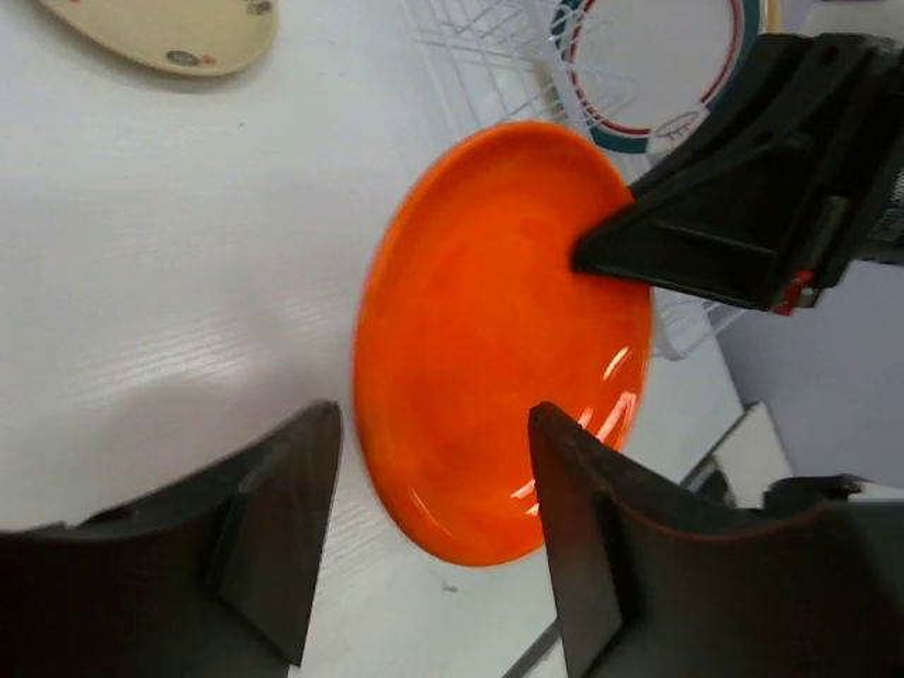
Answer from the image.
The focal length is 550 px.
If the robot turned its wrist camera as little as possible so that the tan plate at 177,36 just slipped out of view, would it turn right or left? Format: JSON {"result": "right"}
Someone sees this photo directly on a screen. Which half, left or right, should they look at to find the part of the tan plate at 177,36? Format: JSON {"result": "left"}
